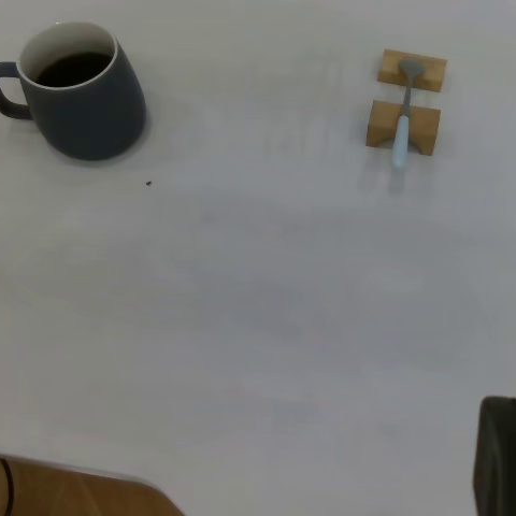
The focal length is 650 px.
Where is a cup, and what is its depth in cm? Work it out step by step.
Pixel: (90, 117)
Edge pixels: (32, 120), (129, 64)
Apparent span = √((129 − 32)² + (120 − 64)²) = 112 px
Real span ≈ 9.5 cm
Distance from the camera = focal length × real span / apparent span = 650 × 9.5 / 112 = 55.1 cm
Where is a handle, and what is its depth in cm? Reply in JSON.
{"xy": [401, 144], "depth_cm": 53.8}
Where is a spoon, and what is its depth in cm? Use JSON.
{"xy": [413, 69], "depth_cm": 62.3}
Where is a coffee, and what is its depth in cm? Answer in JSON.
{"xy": [71, 70], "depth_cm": 57.3}
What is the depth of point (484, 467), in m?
0.12
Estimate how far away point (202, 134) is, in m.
0.60
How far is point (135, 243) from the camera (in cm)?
54.0
